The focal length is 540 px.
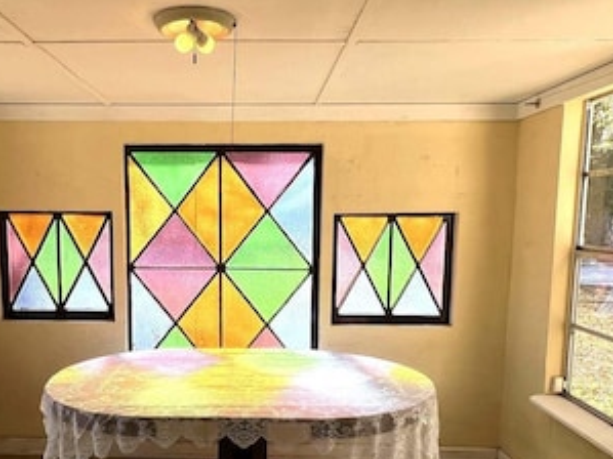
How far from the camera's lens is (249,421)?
1963mm

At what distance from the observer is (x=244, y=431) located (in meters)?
1.97

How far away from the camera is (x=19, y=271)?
3.15m

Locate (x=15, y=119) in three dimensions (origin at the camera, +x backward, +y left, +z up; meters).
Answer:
(-3.08, 1.73, 0.64)

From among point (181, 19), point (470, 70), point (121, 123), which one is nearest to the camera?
point (181, 19)

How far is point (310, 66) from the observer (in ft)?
8.07

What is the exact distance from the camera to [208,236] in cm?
330

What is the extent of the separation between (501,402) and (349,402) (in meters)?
1.68

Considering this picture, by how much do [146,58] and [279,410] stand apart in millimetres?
1519

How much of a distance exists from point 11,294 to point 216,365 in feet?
5.05

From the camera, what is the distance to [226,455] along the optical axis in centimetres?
243

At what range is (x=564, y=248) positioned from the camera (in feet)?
9.62

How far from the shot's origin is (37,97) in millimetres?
2960

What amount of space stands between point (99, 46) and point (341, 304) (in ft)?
6.59

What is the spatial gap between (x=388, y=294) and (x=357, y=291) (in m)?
0.19

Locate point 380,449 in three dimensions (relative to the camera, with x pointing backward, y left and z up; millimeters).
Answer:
(-2085, -277, -869)

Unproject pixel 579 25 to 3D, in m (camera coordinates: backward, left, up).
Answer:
(-2.08, -0.90, 0.67)

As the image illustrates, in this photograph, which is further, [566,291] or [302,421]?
[566,291]

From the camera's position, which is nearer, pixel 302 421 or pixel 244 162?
pixel 302 421

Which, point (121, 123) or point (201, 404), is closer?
point (201, 404)

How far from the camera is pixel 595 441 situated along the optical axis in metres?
2.38

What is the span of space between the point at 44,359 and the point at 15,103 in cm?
155

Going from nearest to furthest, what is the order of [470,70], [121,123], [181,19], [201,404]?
[181,19]
[201,404]
[470,70]
[121,123]
